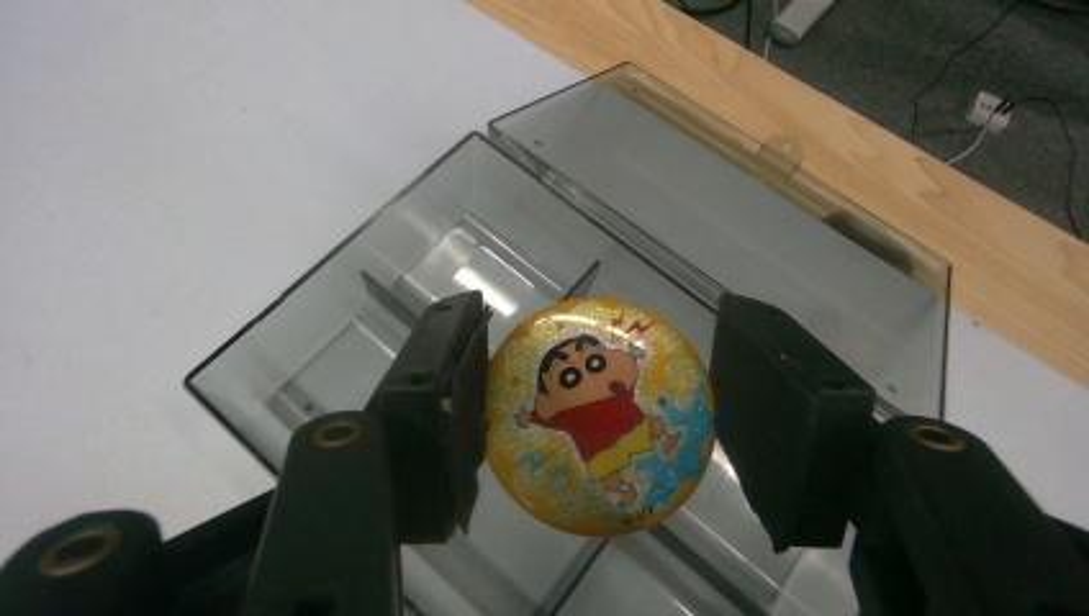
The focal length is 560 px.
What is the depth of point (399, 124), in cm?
25.1
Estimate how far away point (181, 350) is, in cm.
20.3
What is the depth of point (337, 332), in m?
0.21
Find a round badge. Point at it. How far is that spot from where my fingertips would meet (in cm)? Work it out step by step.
Where the fingertips would meet: at (587, 340), depth: about 11.2 cm
Round badge: at (599, 391), depth: about 8.7 cm
Forward = object depth - fingertip depth = 8.7 - 11.2 = -2.5 cm
Right of the fingertips: about 0.0 cm
Down from the fingertips: about 0.7 cm
Total distance = sqrt(forward^2 + right^2 + down^2) = sqrt((-2.5)^2 + 0.0^2 + 0.7^2) = 2.6 cm
